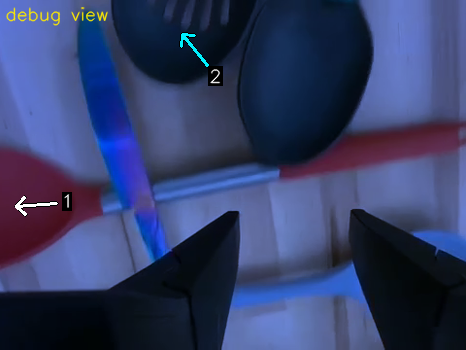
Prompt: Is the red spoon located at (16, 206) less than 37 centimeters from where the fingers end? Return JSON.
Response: {"value": true}

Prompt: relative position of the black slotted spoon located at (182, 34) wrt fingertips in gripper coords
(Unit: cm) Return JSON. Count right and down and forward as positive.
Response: {"right_cm": -5.7, "down_cm": -6.5, "forward_cm": 8.1}

